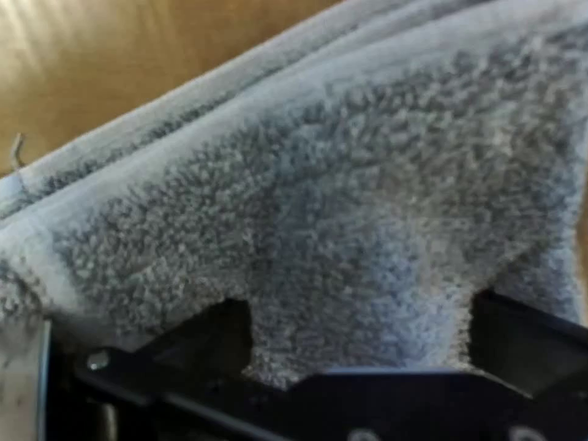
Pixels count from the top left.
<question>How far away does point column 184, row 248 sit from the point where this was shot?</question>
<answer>12 centimeters.</answer>
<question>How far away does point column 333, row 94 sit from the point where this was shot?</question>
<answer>12 centimeters.</answer>
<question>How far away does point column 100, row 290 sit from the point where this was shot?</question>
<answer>12 centimeters.</answer>
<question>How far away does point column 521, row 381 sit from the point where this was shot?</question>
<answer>12 centimeters.</answer>
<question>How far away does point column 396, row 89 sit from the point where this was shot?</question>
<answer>12 centimeters.</answer>
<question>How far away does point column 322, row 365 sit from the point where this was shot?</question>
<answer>15 centimeters.</answer>
